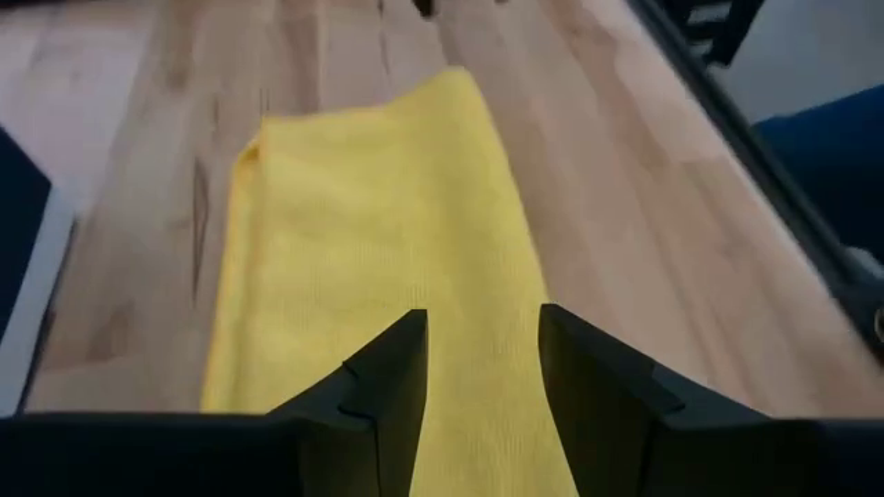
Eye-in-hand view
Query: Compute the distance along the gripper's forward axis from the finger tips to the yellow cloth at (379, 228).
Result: Estimated 12.7 cm.
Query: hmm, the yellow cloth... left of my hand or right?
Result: Easy: left.
